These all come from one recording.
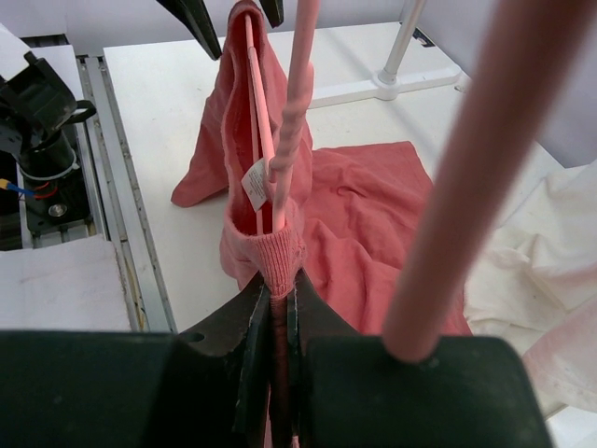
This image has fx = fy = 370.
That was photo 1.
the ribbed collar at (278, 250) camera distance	110 millimeters
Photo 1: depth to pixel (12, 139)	392 millimeters
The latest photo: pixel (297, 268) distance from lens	122 millimeters
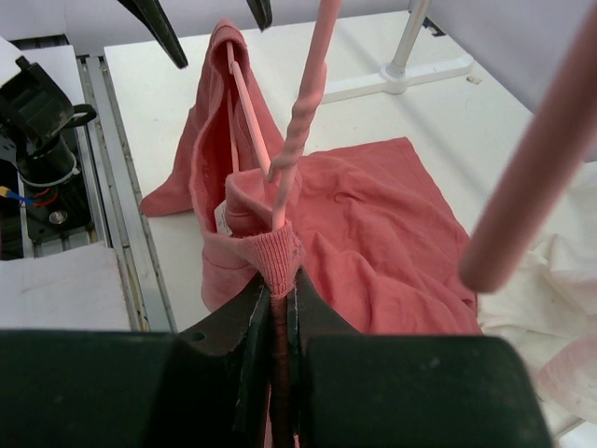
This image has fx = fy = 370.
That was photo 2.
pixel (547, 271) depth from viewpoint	441 millimeters
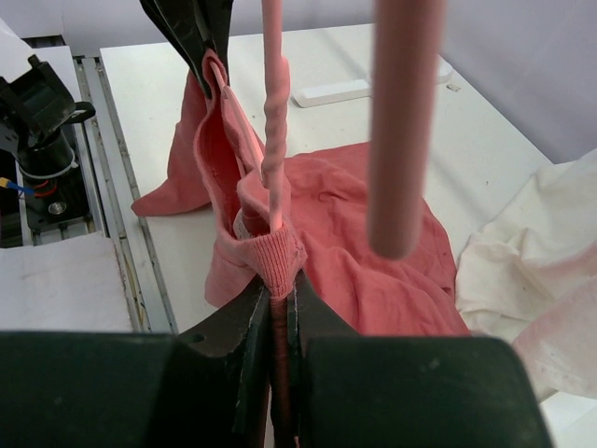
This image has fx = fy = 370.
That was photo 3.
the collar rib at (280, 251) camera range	109 millimeters
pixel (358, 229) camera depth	487 millimeters
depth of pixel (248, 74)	687 millimeters
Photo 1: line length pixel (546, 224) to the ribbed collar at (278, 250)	576 millimeters
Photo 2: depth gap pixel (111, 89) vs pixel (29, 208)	162 millimeters
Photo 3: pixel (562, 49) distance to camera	624 millimeters
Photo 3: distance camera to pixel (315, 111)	652 millimeters
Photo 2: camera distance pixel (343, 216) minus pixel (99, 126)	-79 millimeters
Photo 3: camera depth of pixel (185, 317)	410 millimeters
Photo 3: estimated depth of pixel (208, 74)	253 millimeters
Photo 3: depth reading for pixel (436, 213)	556 millimeters
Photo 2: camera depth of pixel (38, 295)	393 millimeters
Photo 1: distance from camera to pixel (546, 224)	544 millimeters
